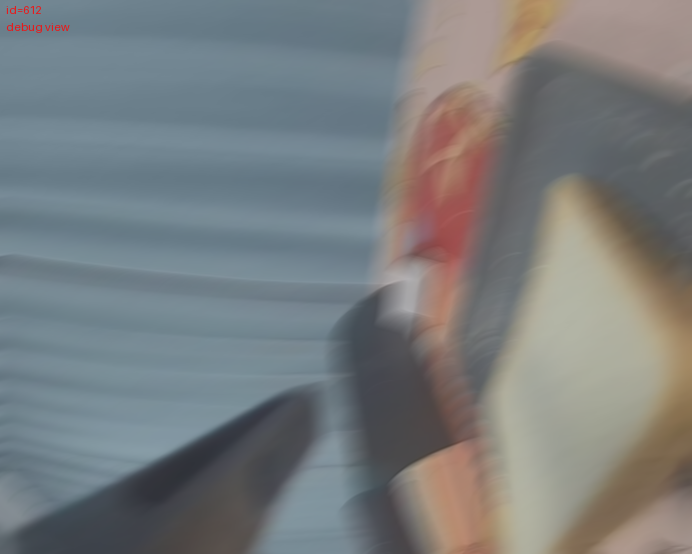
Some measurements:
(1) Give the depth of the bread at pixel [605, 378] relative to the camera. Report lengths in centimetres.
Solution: Depth: 6 centimetres.
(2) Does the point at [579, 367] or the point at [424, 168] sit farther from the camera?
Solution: the point at [424, 168]
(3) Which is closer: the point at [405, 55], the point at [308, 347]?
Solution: The nearer one is the point at [405, 55].
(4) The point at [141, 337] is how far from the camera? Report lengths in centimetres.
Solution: Its depth is about 136 centimetres.
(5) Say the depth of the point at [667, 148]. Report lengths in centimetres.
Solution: 7 centimetres, roughly.
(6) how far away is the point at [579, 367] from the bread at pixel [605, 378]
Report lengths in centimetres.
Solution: That's roughly 1 centimetre.
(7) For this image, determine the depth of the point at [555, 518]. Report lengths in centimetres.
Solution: Around 8 centimetres.
